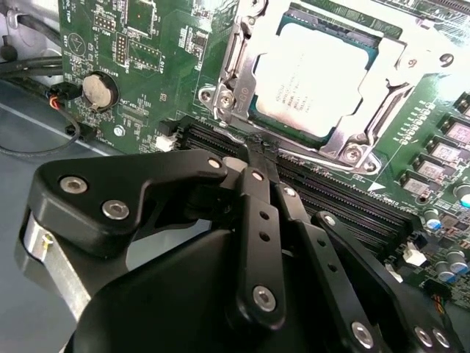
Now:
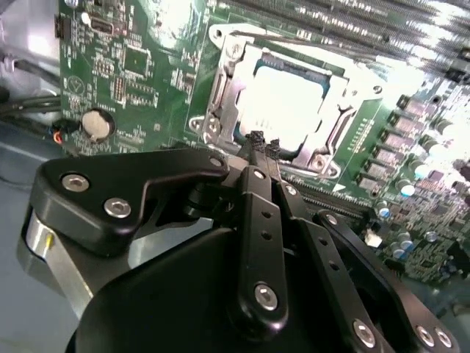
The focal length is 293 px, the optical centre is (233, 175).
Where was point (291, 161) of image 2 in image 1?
[317, 149]
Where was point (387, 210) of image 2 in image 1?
[438, 222]
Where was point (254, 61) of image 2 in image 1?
[279, 16]
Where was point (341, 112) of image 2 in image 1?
[391, 89]
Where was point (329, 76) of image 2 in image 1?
[378, 39]
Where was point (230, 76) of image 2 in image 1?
[248, 36]
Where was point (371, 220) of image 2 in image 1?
[414, 232]
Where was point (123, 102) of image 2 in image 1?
[126, 66]
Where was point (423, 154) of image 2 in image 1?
out of view
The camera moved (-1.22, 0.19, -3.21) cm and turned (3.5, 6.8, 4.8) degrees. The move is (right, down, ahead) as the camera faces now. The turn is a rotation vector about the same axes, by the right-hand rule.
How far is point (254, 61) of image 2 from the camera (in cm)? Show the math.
Same point in image 1: (279, 16)
Lens distortion: small
Corrected for the turn = (279, 16) rotated by (-3.5, -6.8, -4.8) degrees = (231, 38)
Parallax in x = 231 − 254 = -23 px
Pixels from centre = 231 − 233 = -2 px
Depth = (focal length × move right − pixels from centre × move ahead) / parallax = (293 × (-1.22) − (-2) × (-3.21)) / (-23) = (-357.46 − 6.42) / (-23) = -363.88 / (-23) = 15.8 cm
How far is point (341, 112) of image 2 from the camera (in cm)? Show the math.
Same point in image 1: (391, 89)
Lens distortion: small
Corrected for the turn = (391, 89) rotated by (-3.5, -6.8, -4.8) degrees = (340, 101)
Parallax in y = 101 − 112 = -11 px
Pixels from centre = 101 − 175 = -74 px
Depth = (focal length × move down − pixels from centre × move ahead) / parallax = (293 × 0.19 − (-74) × (-3.21)) / (-11) = (55.67 − 237.54) / (-11) = -181.87 / (-11) = 16.5 cm
